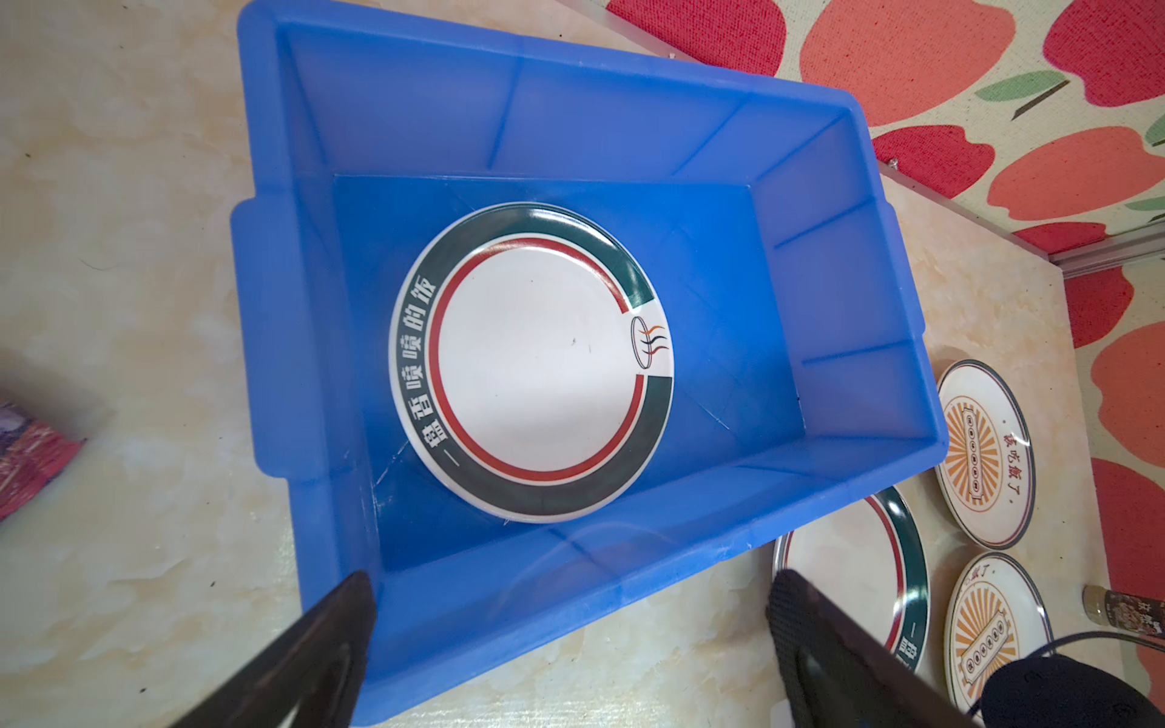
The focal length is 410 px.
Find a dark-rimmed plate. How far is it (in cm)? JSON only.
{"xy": [536, 360], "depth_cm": 25.1}
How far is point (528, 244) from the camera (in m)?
0.252
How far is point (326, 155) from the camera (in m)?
0.222
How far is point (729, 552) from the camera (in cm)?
19.0
